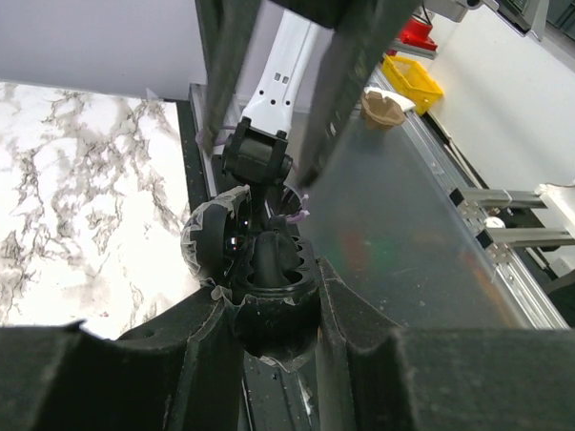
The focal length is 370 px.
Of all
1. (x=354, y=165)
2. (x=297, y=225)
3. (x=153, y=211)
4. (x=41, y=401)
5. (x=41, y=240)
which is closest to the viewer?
(x=41, y=401)

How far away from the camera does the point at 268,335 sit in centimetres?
9.1

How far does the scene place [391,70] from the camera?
107.79 inches

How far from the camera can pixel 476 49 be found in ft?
7.760

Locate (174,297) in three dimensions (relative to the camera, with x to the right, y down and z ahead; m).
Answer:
(-0.136, 0.100, 0.453)

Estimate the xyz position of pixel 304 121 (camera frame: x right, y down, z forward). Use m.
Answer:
(0.037, -0.200, 0.798)

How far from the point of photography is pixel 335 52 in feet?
0.440

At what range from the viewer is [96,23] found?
1.994 feet

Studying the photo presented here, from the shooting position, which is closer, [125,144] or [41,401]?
[41,401]

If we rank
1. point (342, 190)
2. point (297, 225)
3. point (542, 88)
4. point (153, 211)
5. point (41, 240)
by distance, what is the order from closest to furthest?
1. point (41, 240)
2. point (153, 211)
3. point (297, 225)
4. point (342, 190)
5. point (542, 88)

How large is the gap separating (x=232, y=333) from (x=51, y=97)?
662mm

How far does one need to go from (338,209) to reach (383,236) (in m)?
0.091

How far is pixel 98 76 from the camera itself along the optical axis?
26.60 inches

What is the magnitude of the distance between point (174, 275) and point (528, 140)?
2269 millimetres

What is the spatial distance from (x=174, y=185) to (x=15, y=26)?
0.349 meters

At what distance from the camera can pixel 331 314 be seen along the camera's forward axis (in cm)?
8.8

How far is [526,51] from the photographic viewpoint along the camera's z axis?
2.065m

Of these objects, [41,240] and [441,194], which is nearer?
[41,240]

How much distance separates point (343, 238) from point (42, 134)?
48.0cm

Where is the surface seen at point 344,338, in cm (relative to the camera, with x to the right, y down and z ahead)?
(1.1, 2.4, 7.1)

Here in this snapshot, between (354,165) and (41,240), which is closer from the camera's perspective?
(41,240)

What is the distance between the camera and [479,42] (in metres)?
2.341

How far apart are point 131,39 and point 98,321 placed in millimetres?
481
